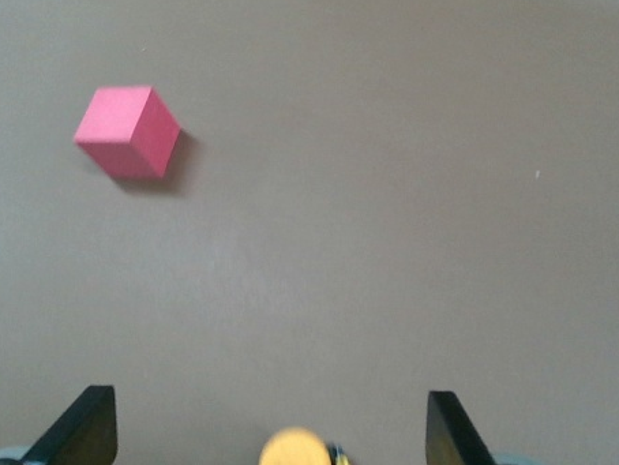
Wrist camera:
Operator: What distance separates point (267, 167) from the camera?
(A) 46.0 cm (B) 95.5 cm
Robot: A
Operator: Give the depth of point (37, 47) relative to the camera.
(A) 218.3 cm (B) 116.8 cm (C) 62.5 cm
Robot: C
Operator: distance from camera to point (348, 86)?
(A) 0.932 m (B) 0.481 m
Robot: B
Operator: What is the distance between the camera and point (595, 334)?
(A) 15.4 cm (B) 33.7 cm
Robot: B
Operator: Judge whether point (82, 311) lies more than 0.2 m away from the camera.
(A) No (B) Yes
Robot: B
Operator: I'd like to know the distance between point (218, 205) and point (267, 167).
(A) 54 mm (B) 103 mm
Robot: A
